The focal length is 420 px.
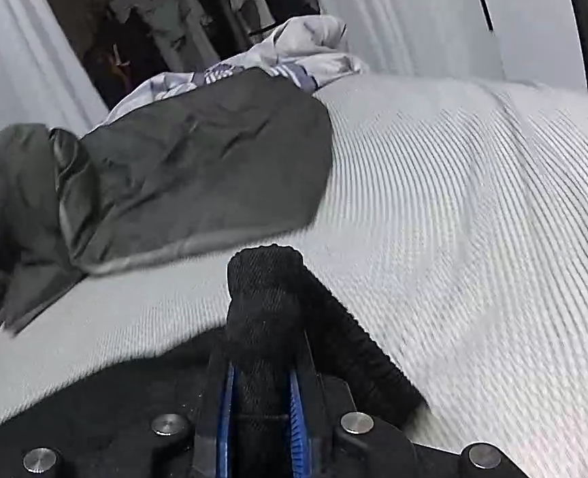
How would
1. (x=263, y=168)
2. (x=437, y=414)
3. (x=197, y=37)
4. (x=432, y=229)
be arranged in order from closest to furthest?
(x=437, y=414) < (x=432, y=229) < (x=263, y=168) < (x=197, y=37)

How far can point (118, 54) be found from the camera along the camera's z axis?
10.658 ft

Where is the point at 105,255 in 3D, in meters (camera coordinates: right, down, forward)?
(-0.363, 0.031, 0.753)

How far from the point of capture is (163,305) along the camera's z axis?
1.910ft

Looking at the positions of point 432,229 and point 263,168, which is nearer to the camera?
point 432,229

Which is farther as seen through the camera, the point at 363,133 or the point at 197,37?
the point at 197,37

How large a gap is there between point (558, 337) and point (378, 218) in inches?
11.77

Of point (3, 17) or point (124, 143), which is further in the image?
point (3, 17)

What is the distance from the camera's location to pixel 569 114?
0.478 m

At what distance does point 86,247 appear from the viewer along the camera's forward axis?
77.8cm

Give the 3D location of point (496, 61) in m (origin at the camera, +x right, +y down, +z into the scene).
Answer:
(0.972, -0.823, 1.691)

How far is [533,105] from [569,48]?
1281mm

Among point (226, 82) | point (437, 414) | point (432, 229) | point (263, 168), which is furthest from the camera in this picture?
point (226, 82)

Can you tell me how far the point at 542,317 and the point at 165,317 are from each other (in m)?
0.458

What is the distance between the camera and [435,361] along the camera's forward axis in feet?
1.007

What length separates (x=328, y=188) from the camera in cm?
67.2

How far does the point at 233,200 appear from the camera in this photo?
709 millimetres

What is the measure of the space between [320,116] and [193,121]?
314 millimetres

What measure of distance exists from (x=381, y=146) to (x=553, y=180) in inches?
13.76

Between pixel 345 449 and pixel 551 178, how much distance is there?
44.6 centimetres

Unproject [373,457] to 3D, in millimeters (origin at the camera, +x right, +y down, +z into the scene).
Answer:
(15, 40, 69)

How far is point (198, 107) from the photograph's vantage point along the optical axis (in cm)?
104.0

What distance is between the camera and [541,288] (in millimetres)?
310
